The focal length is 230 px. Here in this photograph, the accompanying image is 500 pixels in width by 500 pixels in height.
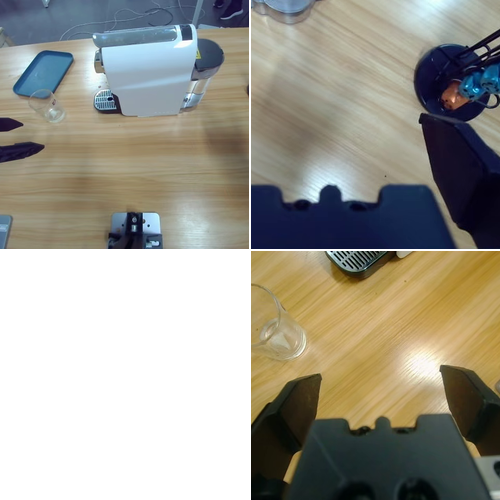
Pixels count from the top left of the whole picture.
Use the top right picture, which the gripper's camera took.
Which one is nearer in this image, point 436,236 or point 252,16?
point 436,236

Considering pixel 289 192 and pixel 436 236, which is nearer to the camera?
pixel 436 236

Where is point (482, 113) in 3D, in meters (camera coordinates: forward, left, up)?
(0.361, -0.149, 0.015)

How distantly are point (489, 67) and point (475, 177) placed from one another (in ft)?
0.631

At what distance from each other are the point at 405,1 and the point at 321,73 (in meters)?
0.162

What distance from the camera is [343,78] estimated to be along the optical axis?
0.305 metres

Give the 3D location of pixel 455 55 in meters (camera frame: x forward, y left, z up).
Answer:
(0.343, -0.107, 0.094)

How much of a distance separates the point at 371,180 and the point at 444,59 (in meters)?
0.192

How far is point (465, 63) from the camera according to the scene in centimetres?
33.8

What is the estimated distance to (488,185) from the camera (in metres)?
0.083

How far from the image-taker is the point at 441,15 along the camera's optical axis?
36.0cm

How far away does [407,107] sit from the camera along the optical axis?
328mm

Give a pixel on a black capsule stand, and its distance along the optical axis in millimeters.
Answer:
(430, 79), 332 millimeters

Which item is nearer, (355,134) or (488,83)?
(488,83)

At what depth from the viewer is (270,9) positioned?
0.864ft

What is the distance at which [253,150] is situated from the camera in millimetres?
260

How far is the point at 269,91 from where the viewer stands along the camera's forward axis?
27.3 centimetres

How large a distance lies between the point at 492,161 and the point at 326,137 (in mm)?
227
